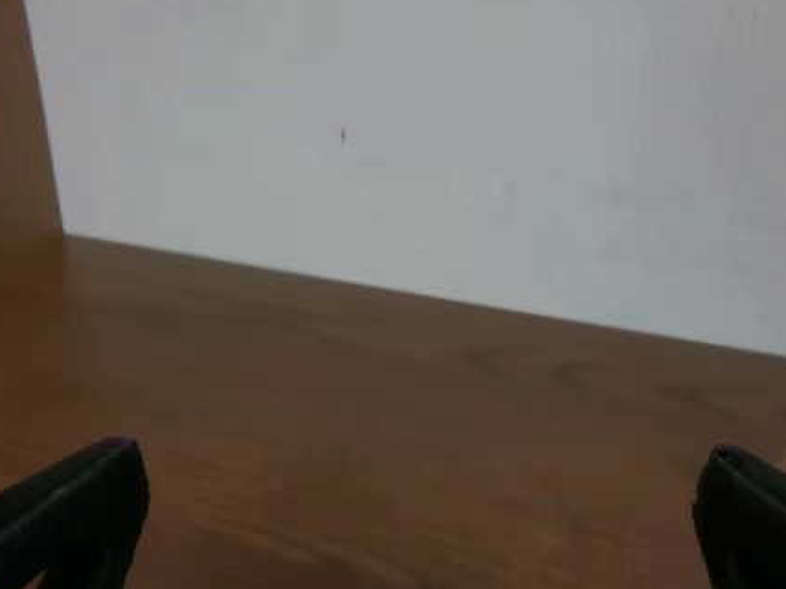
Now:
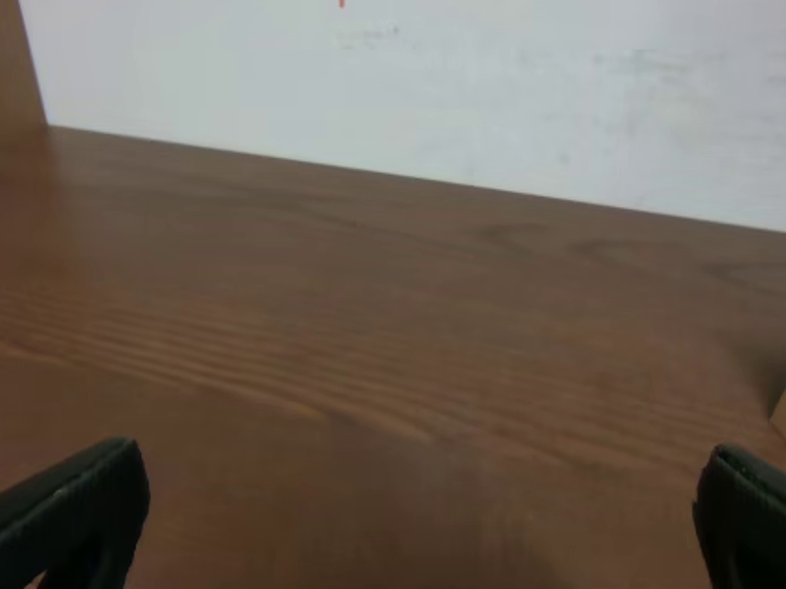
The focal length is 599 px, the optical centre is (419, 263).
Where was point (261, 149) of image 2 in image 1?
[263, 261]
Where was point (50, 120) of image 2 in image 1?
[66, 229]
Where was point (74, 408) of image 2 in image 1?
hidden
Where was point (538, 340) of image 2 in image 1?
[518, 475]
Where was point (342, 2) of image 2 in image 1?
[344, 134]
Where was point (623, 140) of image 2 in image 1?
[601, 264]
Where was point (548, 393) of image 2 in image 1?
[525, 534]
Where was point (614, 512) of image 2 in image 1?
out of view
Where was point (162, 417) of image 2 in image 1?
[167, 562]
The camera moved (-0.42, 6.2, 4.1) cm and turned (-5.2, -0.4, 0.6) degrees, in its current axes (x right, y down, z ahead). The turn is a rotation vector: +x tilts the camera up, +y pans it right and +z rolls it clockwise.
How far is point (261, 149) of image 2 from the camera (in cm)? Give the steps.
Same point in image 1: (263, 261)
Lens distortion: small
With the camera's turn undone = (263, 261) rotated by (5.2, 0.4, -0.6) degrees = (267, 208)
Disparity in y = 208 - 149 = 59 px
Pixels from centre = 208 - 263 = -55 px
Depth = (focal length * move down - pixels from centre * move ahead) / disparity = (599 * 6.2 - (-55) * 4.1) / 59 = (3713.8 - (-225.5)) / 59 = 3939.3 / 59 = 66.8 cm
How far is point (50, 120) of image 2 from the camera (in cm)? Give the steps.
Same point in image 1: (66, 229)
Lens distortion: small
With the camera's turn undone = (66, 229) rotated by (5.2, 0.4, -0.6) degrees = (68, 178)
Disparity in y = 178 - 120 = 58 px
Pixels from centre = 178 - 263 = -85 px
Depth = (focal length * move down - pixels from centre * move ahead) / disparity = (599 * 6.2 - (-85) * 4.1) / 58 = (3713.8 - (-348.5)) / 58 = 4062.3 / 58 = 70.0 cm
